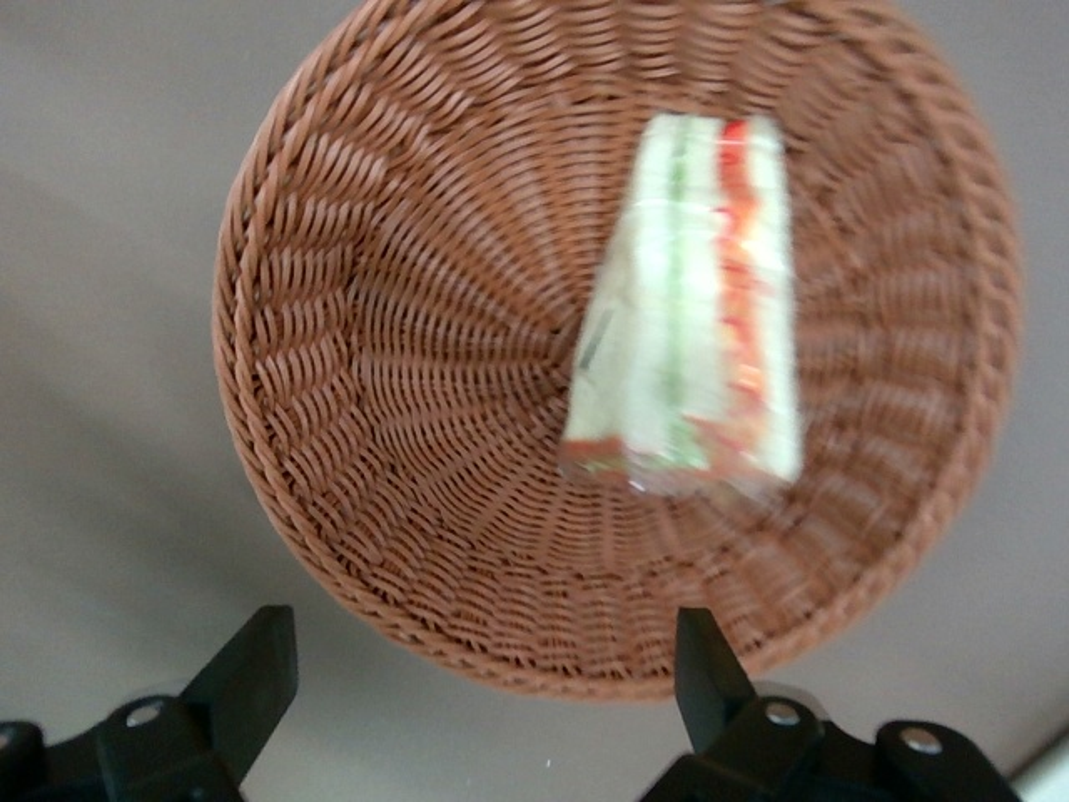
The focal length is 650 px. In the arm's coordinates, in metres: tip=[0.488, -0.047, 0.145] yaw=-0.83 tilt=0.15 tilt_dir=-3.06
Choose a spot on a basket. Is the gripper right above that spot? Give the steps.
Basket: at (383, 335)
Where the gripper would land: (537, 442)
Offset right in the image ≈ -0.068 m
Offset up in the image ≈ 0.049 m
Image right, in the arm's axes = (cos(yaw), sin(yaw)) = (cos(-0.83), sin(-0.83)) = (0.675, -0.738)
Image up, in the arm's axes = (-sin(yaw), cos(yaw)) = (0.738, 0.675)
Move = offset right × image right + offset up × image up = -0.068 × (0.675, -0.738) + 0.049 × (0.738, 0.675) = (-0.010, 0.083) m
Target = tip + move = (0.488, -0.047) + (-0.010, 0.083) = (0.478, 0.036) m
Distance to move = √((-0.010)² + 0.083²) = 0.084 m
Lined up (within 0.02 m)? 0.084 ≥ 0.02, so no
